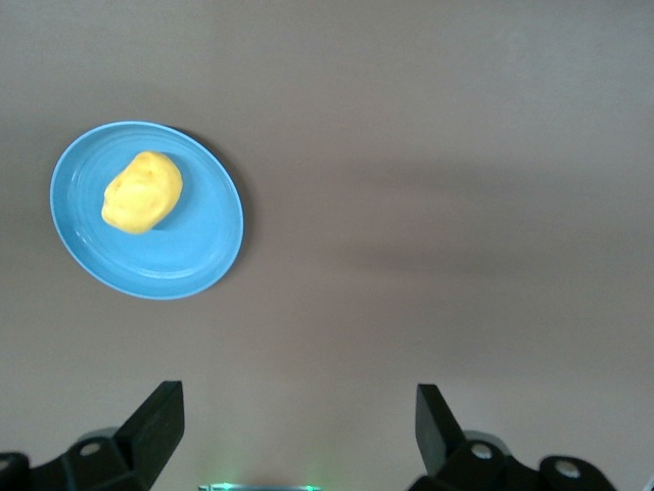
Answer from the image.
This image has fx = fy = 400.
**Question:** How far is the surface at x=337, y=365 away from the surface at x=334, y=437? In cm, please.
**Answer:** 13.5 cm

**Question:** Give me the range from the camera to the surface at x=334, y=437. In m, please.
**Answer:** 0.593 m

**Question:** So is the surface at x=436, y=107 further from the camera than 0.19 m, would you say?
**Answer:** yes

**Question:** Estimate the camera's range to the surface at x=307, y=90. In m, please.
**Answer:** 0.404 m

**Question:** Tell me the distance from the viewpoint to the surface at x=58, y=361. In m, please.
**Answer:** 0.512 m

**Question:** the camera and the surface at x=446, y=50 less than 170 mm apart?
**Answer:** no

